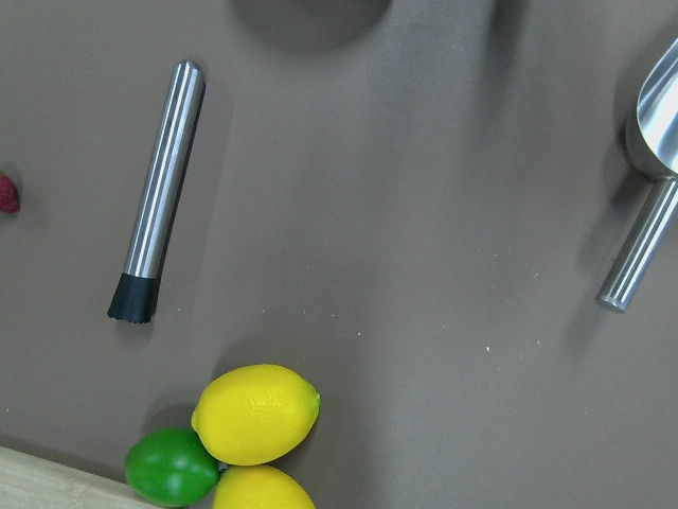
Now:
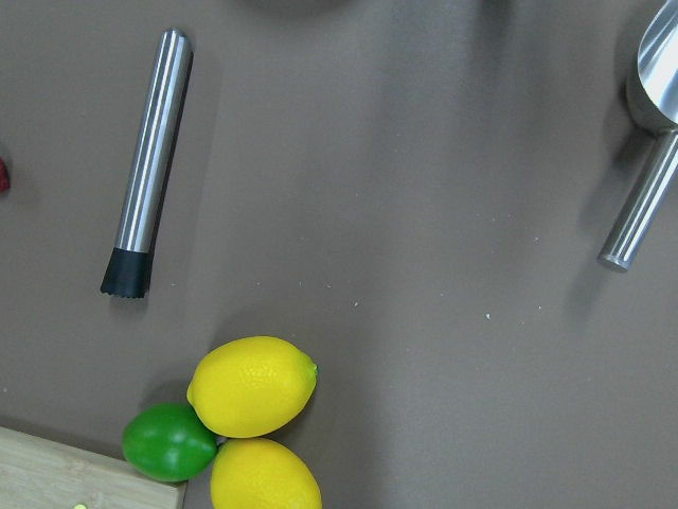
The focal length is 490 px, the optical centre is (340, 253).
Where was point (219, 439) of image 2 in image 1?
[222, 465]
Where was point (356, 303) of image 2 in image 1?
[359, 333]
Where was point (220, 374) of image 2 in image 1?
[226, 403]
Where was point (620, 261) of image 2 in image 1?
[617, 302]
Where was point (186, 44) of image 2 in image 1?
[200, 75]
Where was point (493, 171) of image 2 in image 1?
[495, 207]
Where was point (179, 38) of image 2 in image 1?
[193, 70]
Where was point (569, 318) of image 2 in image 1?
[567, 353]
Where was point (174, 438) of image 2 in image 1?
[177, 464]
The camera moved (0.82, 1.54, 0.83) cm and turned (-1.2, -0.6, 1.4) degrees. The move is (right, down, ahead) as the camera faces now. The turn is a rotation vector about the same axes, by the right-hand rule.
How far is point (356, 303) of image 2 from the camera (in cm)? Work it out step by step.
Match in image 1: (359, 333)
Lens distortion: small
Corrected for the turn = (359, 333) rotated by (1.2, 0.6, -1.4) degrees = (366, 322)
Parallax in y = 322 - 303 = 19 px
Pixels from centre = 322 - 253 = 69 px
Depth = (focal length * move down - pixels from centre * move ahead) / parallax = (490 * 1.54 - 69 * 0.83) / 19 = (754.6 - 57.27) / 19 = 697.33 / 19 = 36.7 cm
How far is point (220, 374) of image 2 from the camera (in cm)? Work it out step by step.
Match in image 1: (226, 403)
Lens distortion: small
Corrected for the turn = (226, 403) rotated by (1.2, 0.6, -1.4) degrees = (236, 394)
Parallax in y = 394 - 374 = 20 px
Pixels from centre = 394 - 253 = 141 px
Depth = (focal length * move down - pixels from centre * move ahead) / parallax = (490 * 1.54 - 141 * 0.83) / 20 = (754.6 - 117.03) / 20 = 637.57 / 20 = 31.9 cm
